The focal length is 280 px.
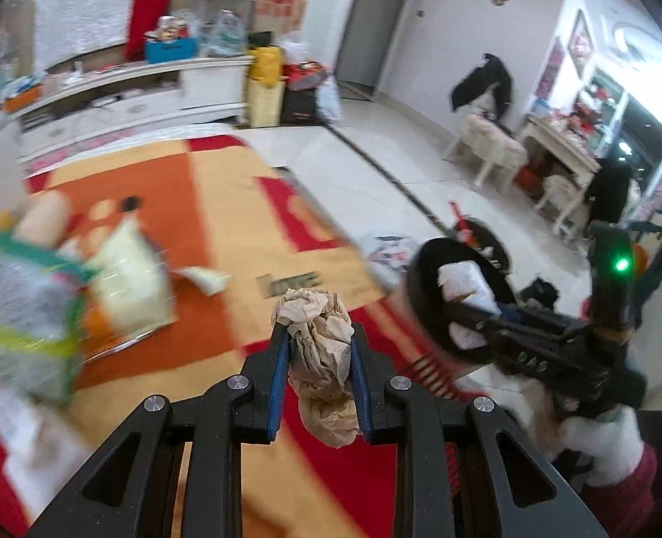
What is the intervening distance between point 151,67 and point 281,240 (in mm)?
1558

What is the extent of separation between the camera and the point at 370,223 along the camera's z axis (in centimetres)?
120.2

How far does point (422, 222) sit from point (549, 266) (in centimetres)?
109.7

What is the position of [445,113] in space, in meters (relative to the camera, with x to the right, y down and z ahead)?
(1.188, -1.573, 2.348)

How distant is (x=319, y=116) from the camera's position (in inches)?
71.35

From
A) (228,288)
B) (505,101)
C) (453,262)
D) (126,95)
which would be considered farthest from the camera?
(505,101)

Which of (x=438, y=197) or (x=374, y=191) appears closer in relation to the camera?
(x=374, y=191)

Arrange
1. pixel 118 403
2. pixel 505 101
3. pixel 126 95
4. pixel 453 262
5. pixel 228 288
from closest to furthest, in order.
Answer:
pixel 118 403 → pixel 228 288 → pixel 453 262 → pixel 126 95 → pixel 505 101

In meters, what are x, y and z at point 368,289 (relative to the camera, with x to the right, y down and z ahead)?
(0.039, 0.021, 0.284)

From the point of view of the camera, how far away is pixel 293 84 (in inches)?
60.32

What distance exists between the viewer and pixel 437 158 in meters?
2.057

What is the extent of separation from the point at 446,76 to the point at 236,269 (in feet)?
9.883

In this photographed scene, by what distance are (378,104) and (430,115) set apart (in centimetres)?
67.2

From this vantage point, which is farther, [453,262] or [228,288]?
[453,262]

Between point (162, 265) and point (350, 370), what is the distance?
7.60 inches

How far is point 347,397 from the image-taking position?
4.44 inches

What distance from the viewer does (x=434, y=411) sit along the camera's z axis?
6.5cm

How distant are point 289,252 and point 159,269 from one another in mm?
132

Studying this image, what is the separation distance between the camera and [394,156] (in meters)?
1.801

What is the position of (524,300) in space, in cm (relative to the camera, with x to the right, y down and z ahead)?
(94.4, 15.4, 111.0)

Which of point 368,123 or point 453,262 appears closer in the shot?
point 453,262

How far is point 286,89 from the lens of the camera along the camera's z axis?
60.55 inches

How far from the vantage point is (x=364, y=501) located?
0.147 m
